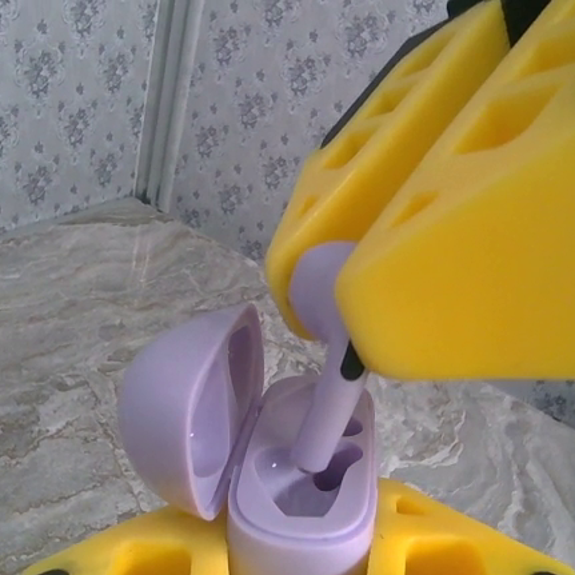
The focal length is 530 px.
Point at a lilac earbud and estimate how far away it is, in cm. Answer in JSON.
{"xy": [323, 400], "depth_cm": 7.3}
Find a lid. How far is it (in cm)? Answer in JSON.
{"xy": [190, 414], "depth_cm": 6.3}
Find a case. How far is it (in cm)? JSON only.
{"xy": [303, 534], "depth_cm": 6.3}
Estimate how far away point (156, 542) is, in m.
0.068
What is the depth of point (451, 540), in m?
0.069
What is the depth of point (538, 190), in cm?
5.2
